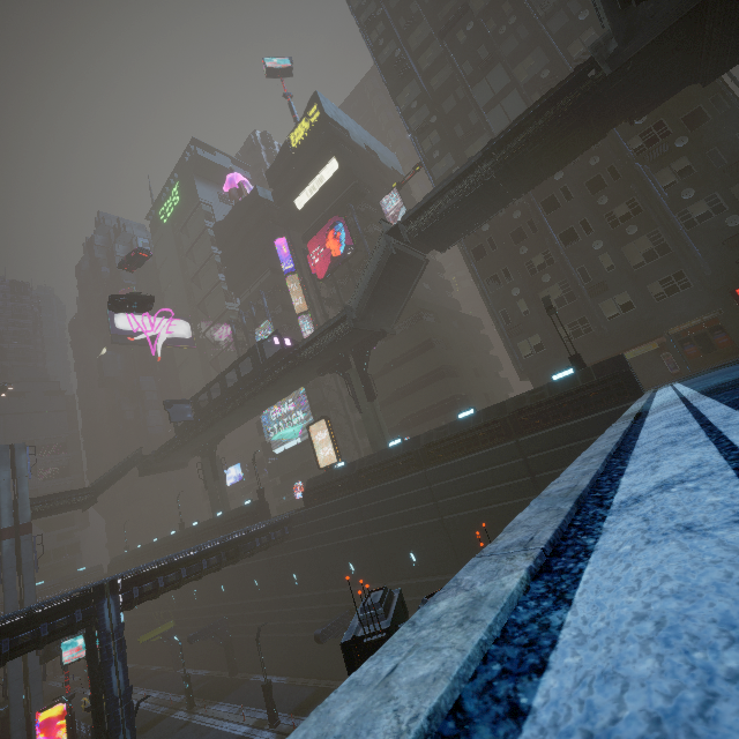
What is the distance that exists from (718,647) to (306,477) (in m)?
46.5

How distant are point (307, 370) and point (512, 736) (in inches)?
1304

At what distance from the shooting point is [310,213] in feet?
152

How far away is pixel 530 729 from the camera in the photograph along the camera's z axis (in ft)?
1.98

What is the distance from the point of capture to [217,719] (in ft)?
89.2

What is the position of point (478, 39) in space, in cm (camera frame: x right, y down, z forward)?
(915, -2763, 3097)

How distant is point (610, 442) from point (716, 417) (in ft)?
2.53

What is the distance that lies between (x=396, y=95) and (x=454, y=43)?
20.8 feet

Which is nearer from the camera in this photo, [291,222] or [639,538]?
[639,538]

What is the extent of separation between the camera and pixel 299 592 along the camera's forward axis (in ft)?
98.0

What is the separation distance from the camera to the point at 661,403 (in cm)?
650

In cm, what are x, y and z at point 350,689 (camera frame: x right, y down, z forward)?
(-4, 70, 80)

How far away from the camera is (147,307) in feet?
105

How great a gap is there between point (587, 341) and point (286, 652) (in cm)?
3425

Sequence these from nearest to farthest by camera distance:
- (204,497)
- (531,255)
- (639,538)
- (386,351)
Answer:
1. (639,538)
2. (531,255)
3. (386,351)
4. (204,497)

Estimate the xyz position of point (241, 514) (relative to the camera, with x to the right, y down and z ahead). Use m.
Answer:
(-12.23, 13.89, 35.41)

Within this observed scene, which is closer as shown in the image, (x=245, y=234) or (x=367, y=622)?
(x=367, y=622)

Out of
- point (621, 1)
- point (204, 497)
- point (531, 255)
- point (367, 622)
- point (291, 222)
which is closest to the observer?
point (367, 622)

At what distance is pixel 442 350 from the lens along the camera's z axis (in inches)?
1398

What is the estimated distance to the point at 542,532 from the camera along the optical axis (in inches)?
56.2

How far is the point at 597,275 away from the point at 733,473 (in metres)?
28.8

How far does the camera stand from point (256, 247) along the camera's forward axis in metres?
51.6

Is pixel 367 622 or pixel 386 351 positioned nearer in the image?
pixel 367 622
